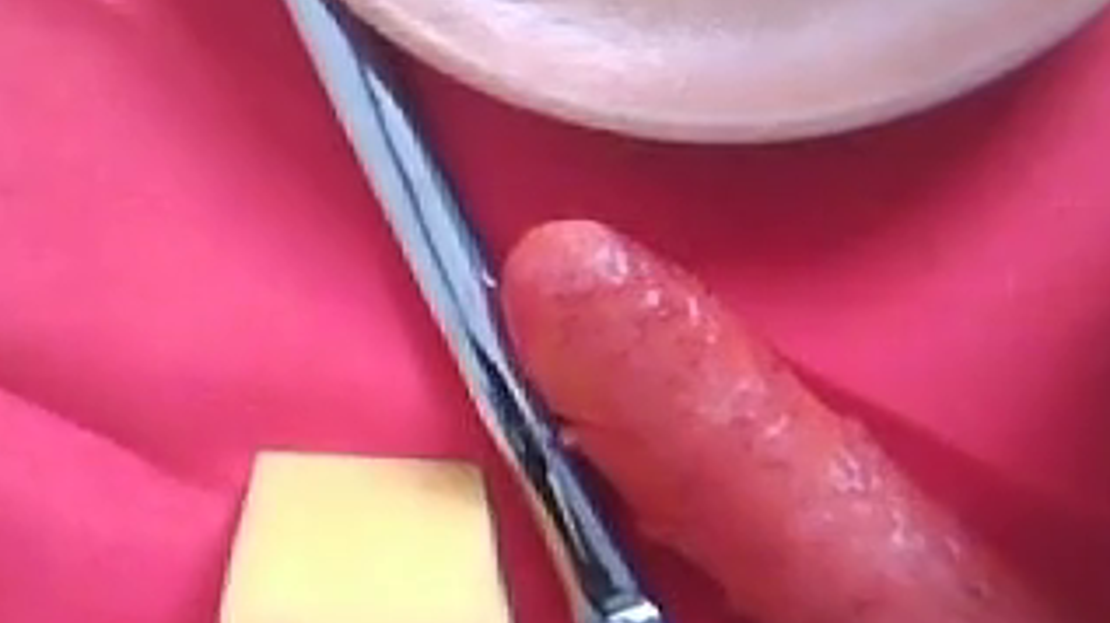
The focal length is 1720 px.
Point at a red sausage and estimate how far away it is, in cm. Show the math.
Position in the image: (744, 474)
Endpoints: (728, 599), (870, 439)
Size in the image = √((870 − 728)² + (599 − 439)²) = 214 px
Actual size ≈ 2.7 cm
Distance from the camera = focal length × actual size / size in the image = 1720 × 2.7 / 214 = 21.7 cm
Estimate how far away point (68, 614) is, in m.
0.242
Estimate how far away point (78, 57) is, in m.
0.248
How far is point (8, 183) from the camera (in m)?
0.247
